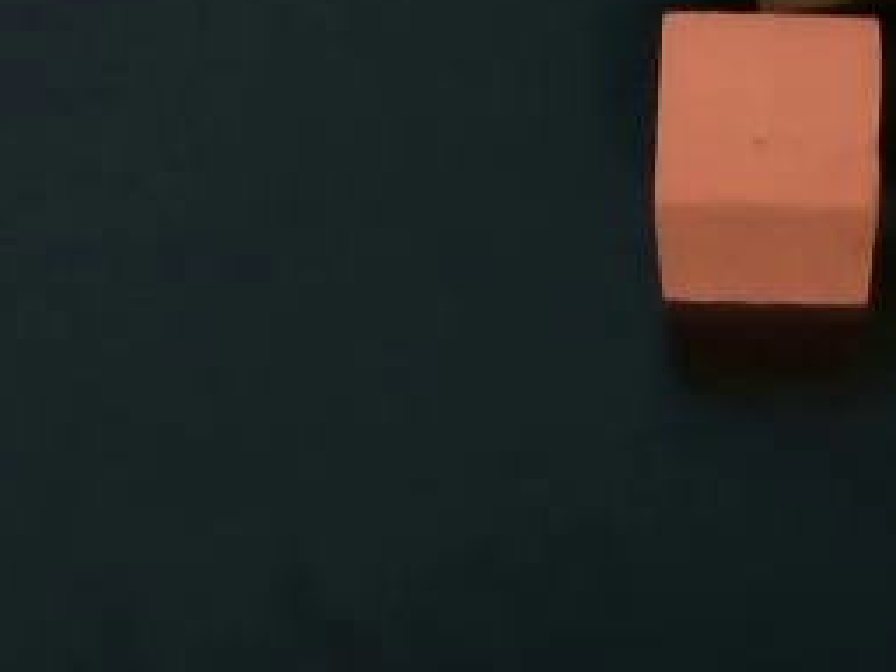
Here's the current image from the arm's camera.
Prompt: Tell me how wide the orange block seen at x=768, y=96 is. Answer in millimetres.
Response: Close to 35 mm.

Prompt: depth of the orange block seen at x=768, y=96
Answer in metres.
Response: About 0.336 m from the camera.

